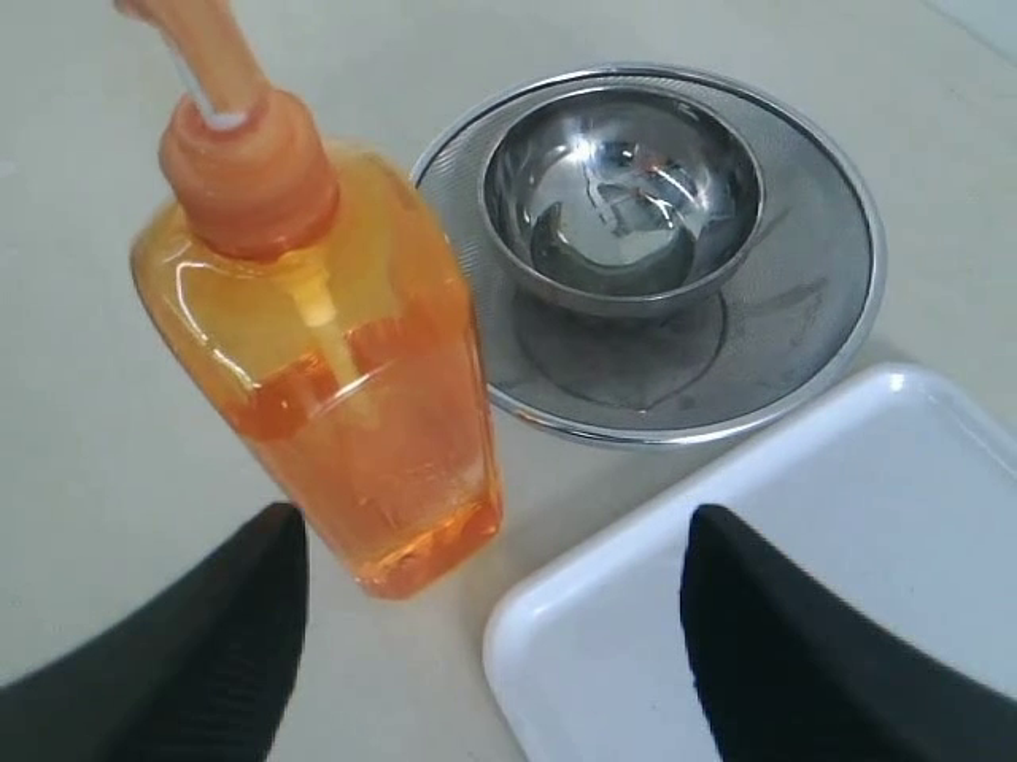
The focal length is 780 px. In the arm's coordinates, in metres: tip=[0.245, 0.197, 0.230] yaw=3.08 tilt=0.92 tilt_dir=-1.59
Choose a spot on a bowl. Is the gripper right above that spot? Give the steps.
Bowl: at (623, 191)
Spot straight below the gripper: (521, 733)
Offset right in the picture ~ 0.055 m
Offset up in the picture ~ 0.255 m
Picture right, in the arm's axes = (cos(yaw), sin(yaw)) = (cos(3.08), sin(3.08)) = (-0.998, 0.062)
Picture up, in the arm's axes = (-sin(yaw), cos(yaw)) = (-0.062, -0.998)
Move = offset right * picture right + offset up * picture up = 0.055 * (-0.998, 0.062) + 0.255 * (-0.062, -0.998) = (-0.071, -0.251) m
Target = tip + move = (0.245, 0.197) + (-0.071, -0.251) = (0.174, -0.054) m
Distance to move = sqrt((-0.071)**2 + (-0.251)**2) = 0.261 m
Lined up (within 0.02 m)? 0.261 >= 0.02, so no
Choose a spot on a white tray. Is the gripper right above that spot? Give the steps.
White tray: at (884, 488)
Spot straight below the gripper: (521, 733)
Offset right in the picture ~ 0.166 m
Offset up in the picture ~ 0.102 m
Picture right, in the arm's axes = (cos(yaw), sin(yaw)) = (cos(3.08), sin(3.08)) = (-0.998, 0.062)
Picture up, in the arm's axes = (-sin(yaw), cos(yaw)) = (-0.062, -0.998)
Move = offset right * picture right + offset up * picture up = 0.166 * (-0.998, 0.062) + 0.102 * (-0.062, -0.998) = (-0.172, -0.092) m
Target = tip + move = (0.245, 0.197) + (-0.172, -0.092) = (0.073, 0.105) m
Distance to move = sqrt((-0.172)**2 + (-0.092)**2) = 0.195 m
Lined up (within 0.02 m)? 0.195 >= 0.02, so no
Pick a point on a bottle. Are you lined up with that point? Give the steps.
Bottle: at (297, 277)
Spot straight below the gripper: (521, 733)
Offset right in the picture ~ -0.052 m
Offset up in the picture ~ 0.082 m
Picture right, in the arm's axes = (cos(yaw), sin(yaw)) = (cos(3.08), sin(3.08)) = (-0.998, 0.062)
Picture up, in the arm's axes = (-sin(yaw), cos(yaw)) = (-0.062, -0.998)
Move = offset right * picture right + offset up * picture up = -0.052 * (-0.998, 0.062) + 0.082 * (-0.062, -0.998) = (0.047, -0.085) m
Target = tip + move = (0.245, 0.197) + (0.047, -0.085) = (0.292, 0.112) m
Distance to move = sqrt(0.047**2 + (-0.085)**2) = 0.097 m
Lined up (within 0.02 m)? 0.097 >= 0.02, so no
